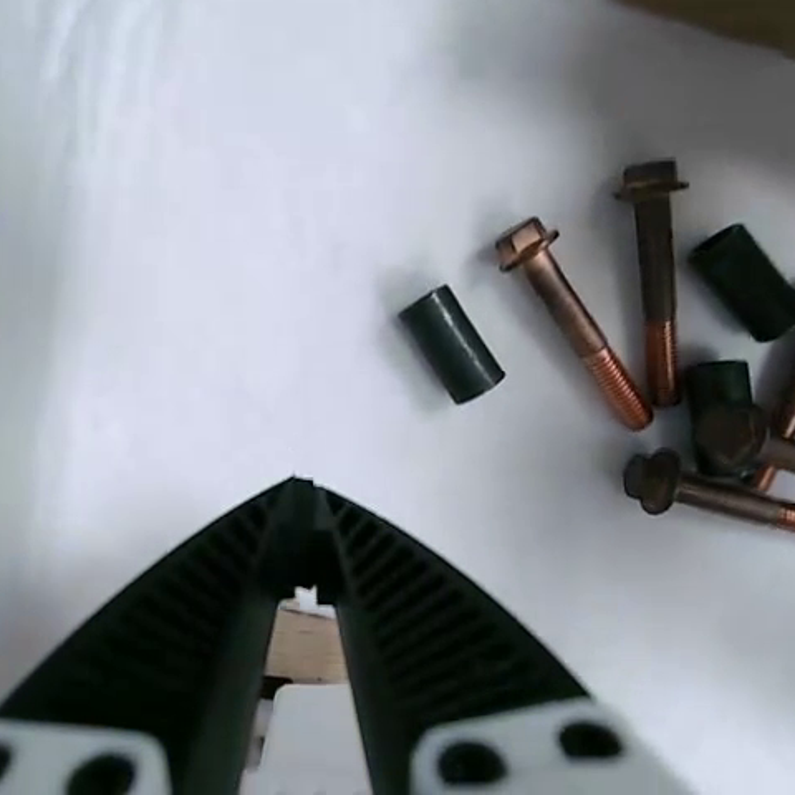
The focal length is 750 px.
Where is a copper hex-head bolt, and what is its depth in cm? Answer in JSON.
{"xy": [524, 247], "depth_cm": 21.4}
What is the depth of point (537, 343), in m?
0.234
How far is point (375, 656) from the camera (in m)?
0.092
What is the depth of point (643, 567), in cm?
23.9
